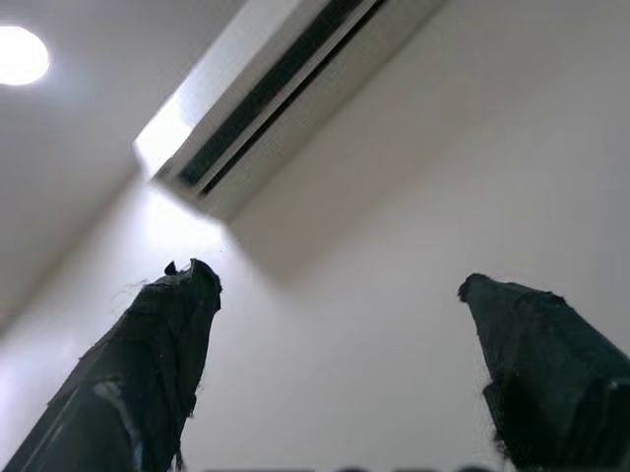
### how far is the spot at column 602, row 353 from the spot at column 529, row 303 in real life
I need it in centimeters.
1.6 centimeters.

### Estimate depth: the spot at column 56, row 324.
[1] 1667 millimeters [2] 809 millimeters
2

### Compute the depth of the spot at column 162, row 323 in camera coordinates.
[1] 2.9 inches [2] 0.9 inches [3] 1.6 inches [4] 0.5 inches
1

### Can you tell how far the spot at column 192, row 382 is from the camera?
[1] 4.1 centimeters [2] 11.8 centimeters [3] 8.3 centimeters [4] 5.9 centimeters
3

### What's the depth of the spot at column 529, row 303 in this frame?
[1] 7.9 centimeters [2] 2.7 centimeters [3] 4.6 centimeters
1

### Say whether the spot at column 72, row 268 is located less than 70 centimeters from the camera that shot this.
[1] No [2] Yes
1

